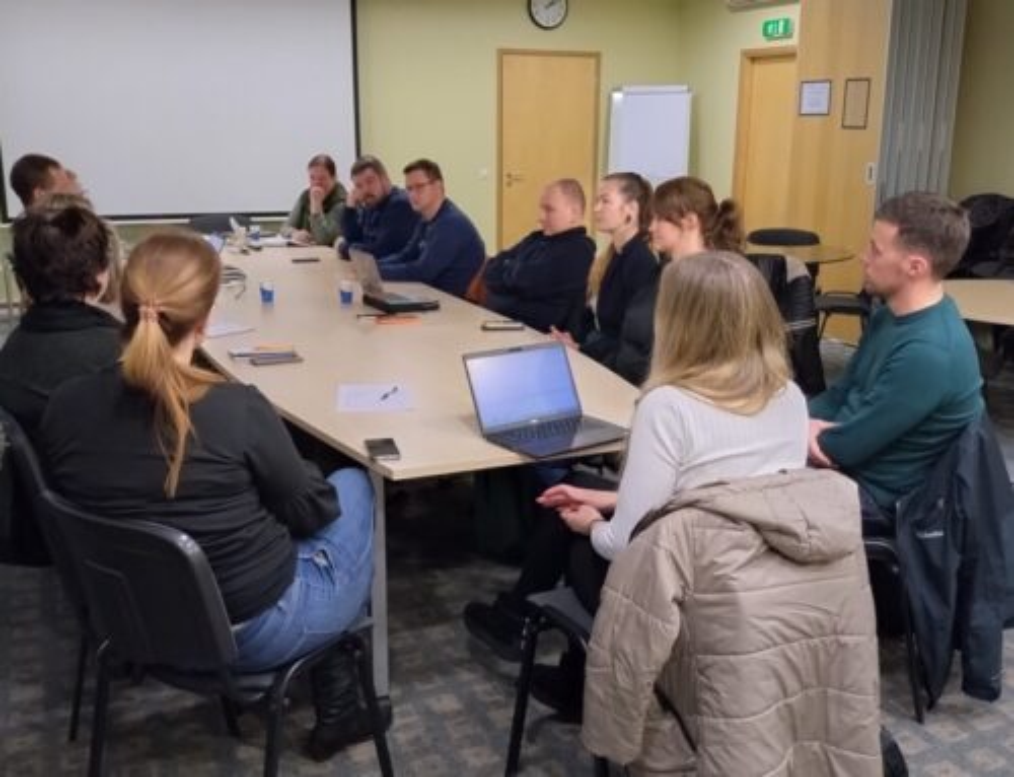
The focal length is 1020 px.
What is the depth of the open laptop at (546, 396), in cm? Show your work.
Opposite edges: (462, 357), (625, 435)
True span across the view: about 42.4 cm
Span in pixels = sqrt((625 - 462)^2 + (435 - 357)^2) = 181 px
Distance from the camera = focal length * true span / span in pixels = 1020 * 42.4 / 181 = 238.9 cm
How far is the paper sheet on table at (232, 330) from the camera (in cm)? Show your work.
Opposite edges: (206, 333), (252, 327)
True span across the view: about 16.2 cm
Span in pixels = sqrt((252 - 206)^2 + (333 - 327)^2) = 46 px
Distance from the camera = focal length * true span / span in pixels = 1020 * 16.2 / 46 = 359.2 cm
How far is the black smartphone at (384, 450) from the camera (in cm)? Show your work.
Opposite edges: (366, 450), (399, 448)
True span across the view: about 7.1 cm
Span in pixels = sqrt((399 - 366)^2 + (450 - 448)^2) = 33 px
Distance from the camera = focal length * true span / span in pixels = 1020 * 7.1 / 33 = 219.5 cm
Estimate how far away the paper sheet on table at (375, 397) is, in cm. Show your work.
Opposite edges: (337, 398), (412, 397)
True span across the view: about 19.3 cm
Span in pixels = sqrt((412 - 337)^2 + (398 - 397)^2) = 75 px
Distance from the camera = focal length * true span / span in pixels = 1020 * 19.3 / 75 = 262.5 cm
